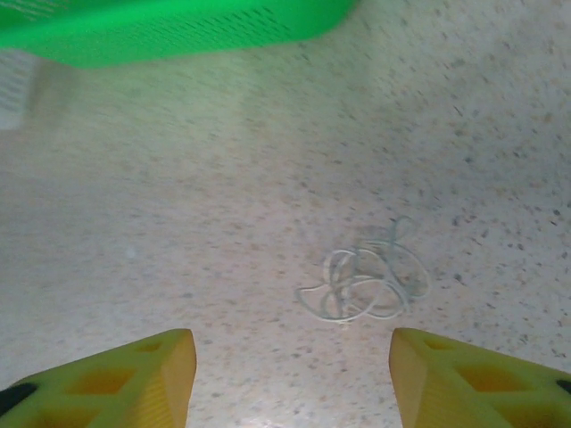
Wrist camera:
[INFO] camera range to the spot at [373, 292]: 21cm
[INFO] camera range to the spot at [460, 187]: 20cm
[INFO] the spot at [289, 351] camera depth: 23cm
